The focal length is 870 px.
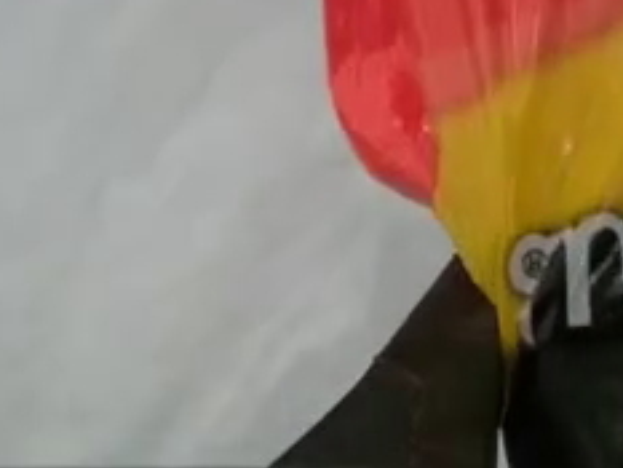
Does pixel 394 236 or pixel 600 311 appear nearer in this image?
pixel 600 311

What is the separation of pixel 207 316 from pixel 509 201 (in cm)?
9.7

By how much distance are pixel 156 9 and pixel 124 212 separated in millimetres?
41

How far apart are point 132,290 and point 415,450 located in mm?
125

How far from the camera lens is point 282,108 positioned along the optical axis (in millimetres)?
166

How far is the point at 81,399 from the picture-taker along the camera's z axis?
18.5 centimetres

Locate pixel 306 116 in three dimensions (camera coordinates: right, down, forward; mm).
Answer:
(-1, -22, 165)

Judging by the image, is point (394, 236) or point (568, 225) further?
point (394, 236)

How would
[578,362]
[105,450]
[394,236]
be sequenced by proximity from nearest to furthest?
[578,362] < [394,236] < [105,450]

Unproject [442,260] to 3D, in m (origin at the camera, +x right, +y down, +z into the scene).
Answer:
(0.024, 0.005, 0.158)

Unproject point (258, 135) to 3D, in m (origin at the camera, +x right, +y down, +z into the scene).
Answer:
(-0.010, -0.019, 0.168)

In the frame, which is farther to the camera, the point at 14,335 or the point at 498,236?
the point at 14,335

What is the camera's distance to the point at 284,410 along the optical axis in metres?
0.171

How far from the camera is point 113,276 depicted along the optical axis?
18.1 cm

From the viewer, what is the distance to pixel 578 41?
0.089 metres

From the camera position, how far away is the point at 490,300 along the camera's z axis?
0.089 m

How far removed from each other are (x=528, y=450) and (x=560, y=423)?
15 millimetres

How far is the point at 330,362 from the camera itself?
0.549ft

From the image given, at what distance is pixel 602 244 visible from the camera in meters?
0.084

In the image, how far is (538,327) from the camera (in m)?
0.082

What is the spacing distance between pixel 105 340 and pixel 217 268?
0.029 m

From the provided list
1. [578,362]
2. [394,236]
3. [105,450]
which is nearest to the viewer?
[578,362]

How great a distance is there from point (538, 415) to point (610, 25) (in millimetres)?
42
